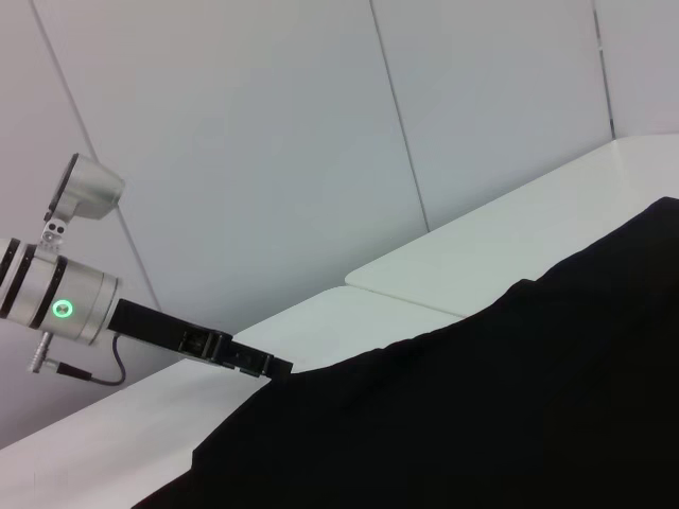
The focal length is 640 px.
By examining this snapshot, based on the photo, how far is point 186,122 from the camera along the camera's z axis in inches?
29.81

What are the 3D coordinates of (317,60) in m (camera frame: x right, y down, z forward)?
(-0.036, -0.247, 0.816)

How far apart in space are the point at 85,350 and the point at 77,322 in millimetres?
327

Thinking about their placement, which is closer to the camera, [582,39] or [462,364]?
[462,364]

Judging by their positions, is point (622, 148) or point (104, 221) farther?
point (622, 148)

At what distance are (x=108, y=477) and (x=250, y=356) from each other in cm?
15.2

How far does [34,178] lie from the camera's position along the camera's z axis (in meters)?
0.697

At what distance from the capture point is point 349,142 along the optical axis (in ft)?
2.817

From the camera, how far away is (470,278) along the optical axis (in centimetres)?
71.2

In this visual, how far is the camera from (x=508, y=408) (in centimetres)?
45.5

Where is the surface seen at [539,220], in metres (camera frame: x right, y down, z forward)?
(0.247, -0.046, 0.824)

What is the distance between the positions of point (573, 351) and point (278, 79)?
0.491 m

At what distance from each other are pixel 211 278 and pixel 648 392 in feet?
1.744

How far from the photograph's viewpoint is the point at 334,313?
733 millimetres

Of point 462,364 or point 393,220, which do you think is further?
point 393,220

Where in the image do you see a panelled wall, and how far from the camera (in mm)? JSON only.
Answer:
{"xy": [265, 159], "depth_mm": 810}

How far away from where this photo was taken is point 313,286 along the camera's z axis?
2.862ft

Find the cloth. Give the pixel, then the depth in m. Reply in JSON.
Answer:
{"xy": [477, 402], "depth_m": 0.472}

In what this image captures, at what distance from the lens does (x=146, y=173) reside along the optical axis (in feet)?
2.459
